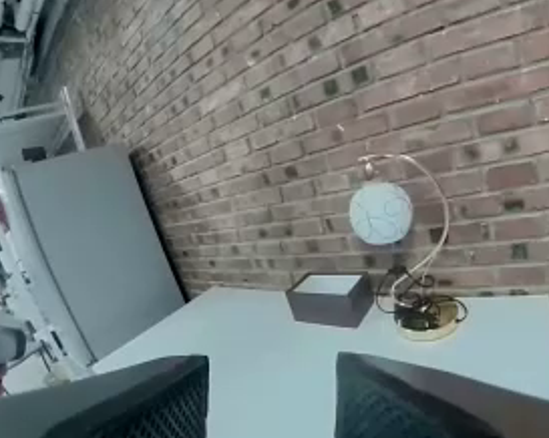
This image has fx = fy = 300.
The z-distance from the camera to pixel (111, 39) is 1.210 meters.
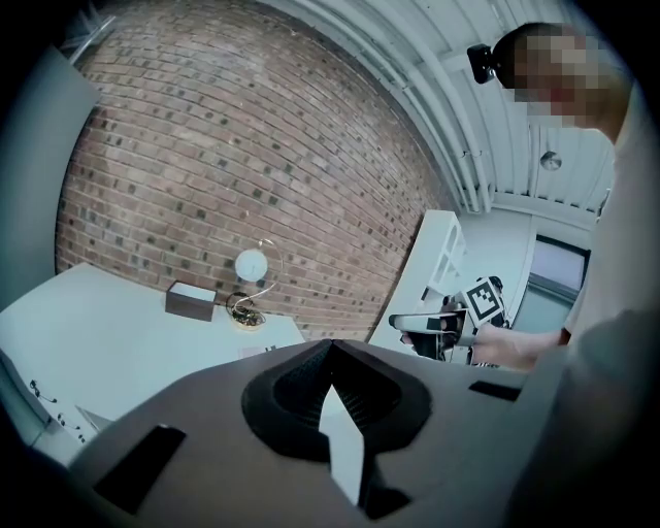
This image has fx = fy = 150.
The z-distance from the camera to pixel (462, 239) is 1.378 meters.
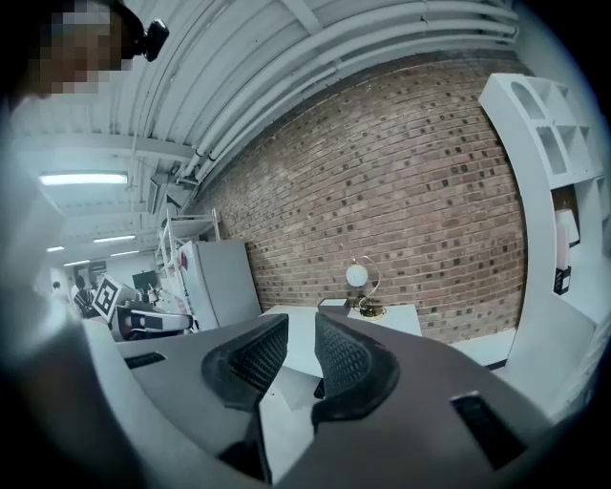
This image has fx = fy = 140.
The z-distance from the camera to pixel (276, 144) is 1.213 meters.
